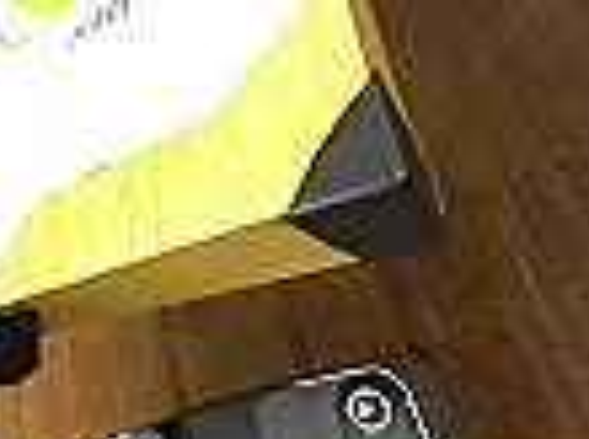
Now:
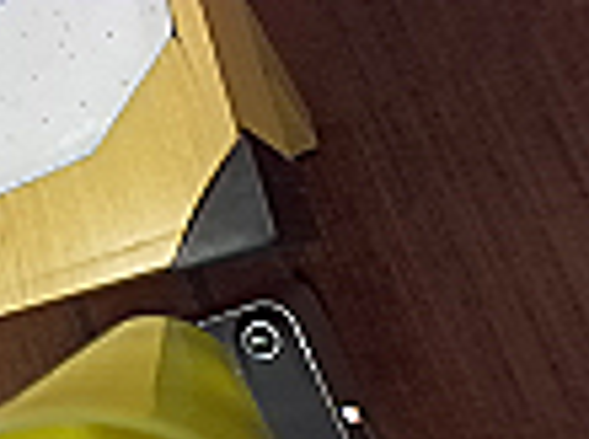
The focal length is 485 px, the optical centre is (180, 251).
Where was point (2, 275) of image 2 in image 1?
[114, 233]
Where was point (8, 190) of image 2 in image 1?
[132, 152]
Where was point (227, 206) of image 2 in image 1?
[353, 149]
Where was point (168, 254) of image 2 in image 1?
[286, 200]
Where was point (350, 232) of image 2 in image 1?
[480, 312]
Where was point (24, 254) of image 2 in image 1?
[138, 211]
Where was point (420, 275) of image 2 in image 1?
[570, 370]
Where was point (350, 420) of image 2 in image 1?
out of view
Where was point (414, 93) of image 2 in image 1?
[563, 164]
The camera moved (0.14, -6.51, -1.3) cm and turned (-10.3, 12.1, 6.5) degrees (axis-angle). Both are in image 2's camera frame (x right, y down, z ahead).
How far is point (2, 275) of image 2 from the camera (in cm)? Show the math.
Same point in image 1: (114, 233)
Lens distortion: small
Corrected for the turn = (114, 233) rotated by (10.3, -12.1, -6.5) degrees = (-5, 155)
Parallax in y = 155 - 275 = -120 px
Pixels from centre = 155 - 251 = -96 px
Depth = (focal length × move down - pixels from centre × move ahead) / parallax = (485 × (-6.51) - (-96) × (-1.3)) / (-120) = (-3157.35 - 124.8) / (-120) = -3282.15 / (-120) = 27.4 cm
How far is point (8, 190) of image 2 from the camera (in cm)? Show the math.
Same point in image 1: (132, 152)
Lens distortion: small
Corrected for the turn = (132, 152) rotated by (10.3, -12.1, -6.5) degrees = (1, 62)
Parallax in y = 62 - 190 = -128 px
Pixels from centre = 62 - 251 = -189 px
Depth = (focal length × move down - pixels from centre × move ahead) / parallax = (485 × (-6.51) - (-189) × (-1.3)) / (-128) = (-3157.35 - 245.7) / (-128) = -3403.05 / (-128) = 26.6 cm
